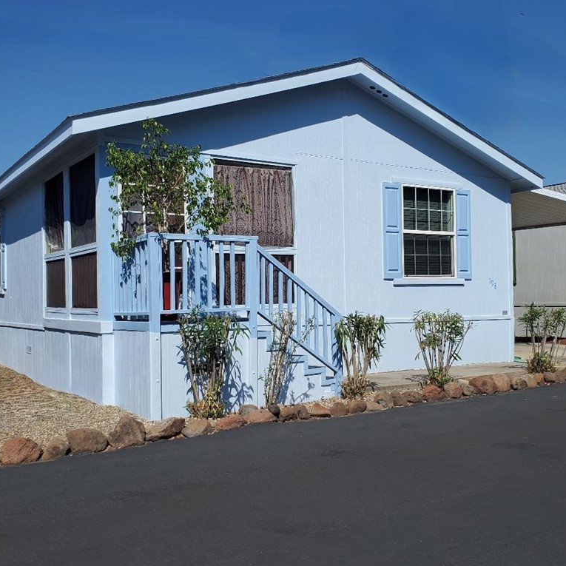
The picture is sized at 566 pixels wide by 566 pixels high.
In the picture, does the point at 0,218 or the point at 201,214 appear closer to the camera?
the point at 201,214

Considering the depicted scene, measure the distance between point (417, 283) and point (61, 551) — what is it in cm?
897

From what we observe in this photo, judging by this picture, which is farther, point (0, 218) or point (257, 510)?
point (0, 218)

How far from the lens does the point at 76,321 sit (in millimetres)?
10323

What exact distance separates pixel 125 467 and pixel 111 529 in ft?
5.36

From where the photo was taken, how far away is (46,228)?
11891 millimetres

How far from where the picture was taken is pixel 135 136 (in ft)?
32.7

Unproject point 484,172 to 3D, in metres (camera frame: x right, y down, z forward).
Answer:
(3.58, -1.97, 13.53)

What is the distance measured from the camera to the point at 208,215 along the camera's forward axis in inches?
364

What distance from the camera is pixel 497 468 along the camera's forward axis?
6.26 m

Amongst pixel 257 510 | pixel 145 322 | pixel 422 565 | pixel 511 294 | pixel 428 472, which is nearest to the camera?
pixel 422 565

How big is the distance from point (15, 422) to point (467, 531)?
5429 millimetres

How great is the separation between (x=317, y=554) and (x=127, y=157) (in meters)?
5.76

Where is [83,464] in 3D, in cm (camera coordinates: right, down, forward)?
(-171, 156, 663)

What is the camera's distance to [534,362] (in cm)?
1167

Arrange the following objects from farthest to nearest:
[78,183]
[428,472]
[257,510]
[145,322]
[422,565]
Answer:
[78,183]
[145,322]
[428,472]
[257,510]
[422,565]

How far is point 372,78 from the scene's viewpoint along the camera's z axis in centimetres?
1182

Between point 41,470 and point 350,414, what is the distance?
3.69 metres

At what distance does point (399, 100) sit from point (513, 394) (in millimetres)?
4971

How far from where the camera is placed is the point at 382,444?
7.23 meters

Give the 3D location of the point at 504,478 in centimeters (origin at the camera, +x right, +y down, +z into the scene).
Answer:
(173, 153, 597)

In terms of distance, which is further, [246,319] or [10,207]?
[10,207]

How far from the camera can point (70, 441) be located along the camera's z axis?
7.03m
